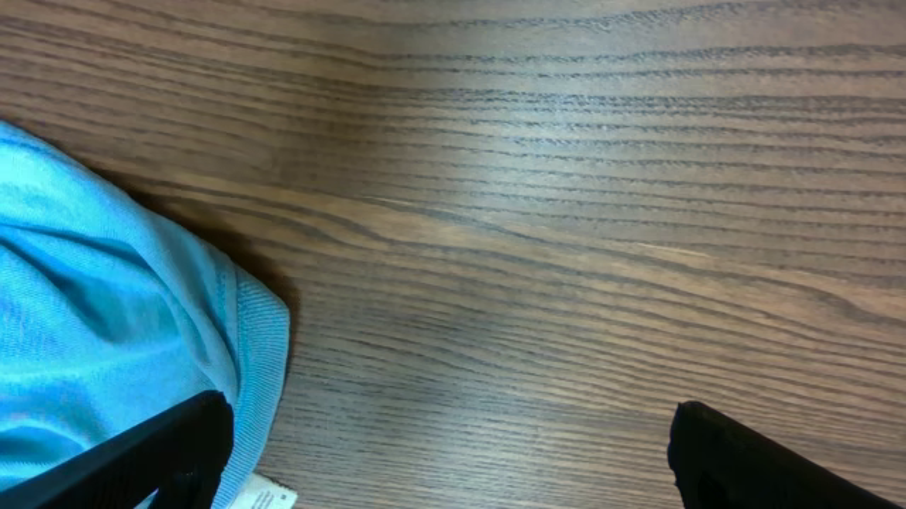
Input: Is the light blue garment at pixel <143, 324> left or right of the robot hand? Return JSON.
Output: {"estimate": "left"}
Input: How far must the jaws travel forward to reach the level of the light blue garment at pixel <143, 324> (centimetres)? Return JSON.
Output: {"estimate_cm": 7.0}
